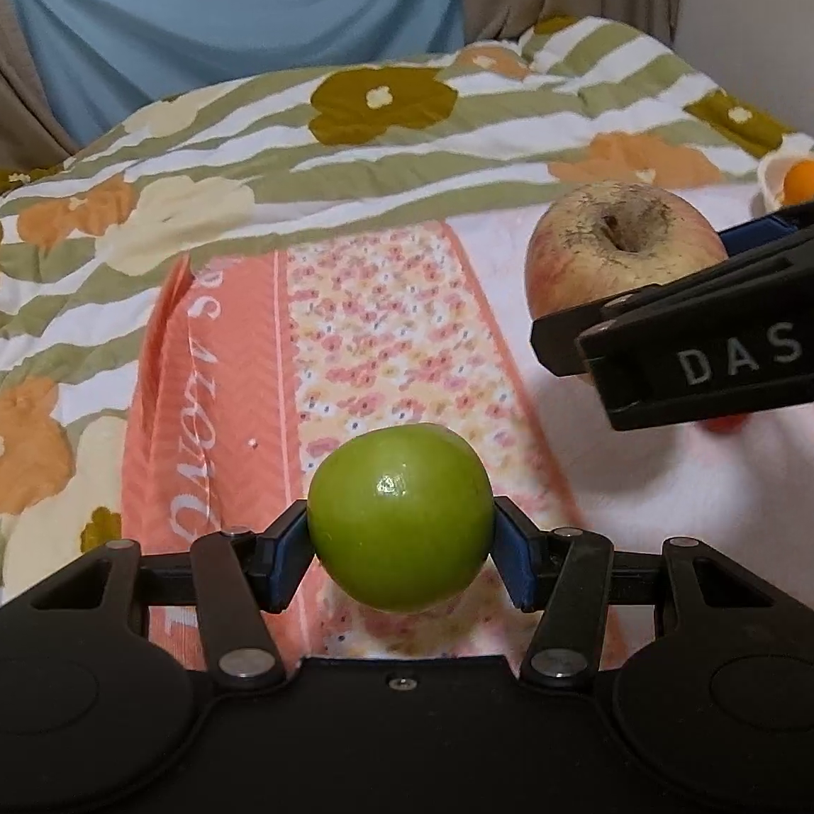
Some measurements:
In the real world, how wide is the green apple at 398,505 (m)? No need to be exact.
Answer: around 0.05 m
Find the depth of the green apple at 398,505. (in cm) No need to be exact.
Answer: around 12 cm
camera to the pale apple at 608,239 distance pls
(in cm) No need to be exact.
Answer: around 15 cm
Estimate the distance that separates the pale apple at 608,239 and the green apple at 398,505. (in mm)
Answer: around 98 mm
